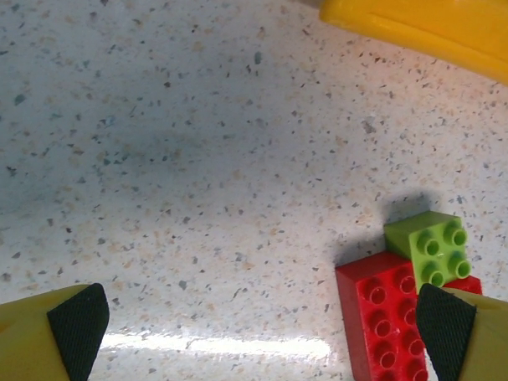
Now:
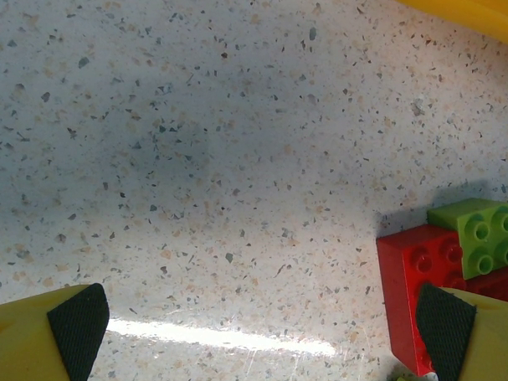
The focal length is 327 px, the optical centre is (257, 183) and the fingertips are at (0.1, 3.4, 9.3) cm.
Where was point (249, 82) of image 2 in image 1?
[195, 110]
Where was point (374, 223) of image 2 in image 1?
[330, 241]
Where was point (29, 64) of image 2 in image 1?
out of view
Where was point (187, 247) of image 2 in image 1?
[138, 277]
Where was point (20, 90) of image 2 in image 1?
out of view
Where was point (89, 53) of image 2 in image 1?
[25, 90]
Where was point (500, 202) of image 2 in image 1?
[454, 214]
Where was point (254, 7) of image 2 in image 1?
[196, 35]
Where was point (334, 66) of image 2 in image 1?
[281, 89]
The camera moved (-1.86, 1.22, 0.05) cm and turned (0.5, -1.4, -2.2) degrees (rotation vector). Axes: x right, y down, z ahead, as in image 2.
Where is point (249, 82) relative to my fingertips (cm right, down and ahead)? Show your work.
In image 1: (195, 110)
Lens distortion: small
Corrected for the turn = (195, 110) rotated by (-0.5, 1.4, 2.2) degrees = (206, 111)
Parallax in x = 206 - 249 = -43 px
Pixels from centre = 206 - 257 = -51 px
Depth = (focal length * move right - pixels from centre * move ahead) / parallax = (327 * (-1.86) - (-51) * 0.05) / (-43) = (-608.22 - (-2.55)) / (-43) = -605.67 / (-43) = 14.1 cm
Right of the camera = (x - centre x) * depth / focal length = (249 - 257) * 14.1 / 327 = -0.3 cm
Down from the camera = (y - centre y) * depth / focal length = (82 - 183) * 14.1 / 327 = -4.4 cm
From the fingertips = (right, down, depth) - fingertips = (-0.3, -4.4, 14.1) - (0.1, 3.4, 9.3) = (-0.4, -7.8, 4.8) cm
Would closing now pinch that exact spot? no
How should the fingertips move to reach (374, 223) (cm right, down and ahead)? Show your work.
In image 1: (330, 241)
Lens distortion: small
Corrected for the turn = (330, 241) rotated by (-0.5, 1.4, 2.2) degrees = (336, 247)
Parallax in x = 336 - 374 = -38 px
Pixels from centre = 336 - 257 = 79 px
Depth = (focal length * move right - pixels from centre * move ahead) / parallax = (327 * (-1.86) - 79 * 0.05) / (-38) = (-608.22 - 3.95) / (-38) = -612.17 / (-38) = 16.1 cm
Right of the camera = (x - centre x) * depth / focal length = (374 - 257) * 16.1 / 327 = 5.8 cm
Down from the camera = (y - centre y) * depth / focal length = (223 - 183) * 16.1 / 327 = 2.0 cm
From the fingertips = (right, down, depth) - fingertips = (5.8, 2.0, 16.1) - (0.1, 3.4, 9.3) = (5.7, -1.4, 6.8) cm
Would closing now pinch that exact spot? no
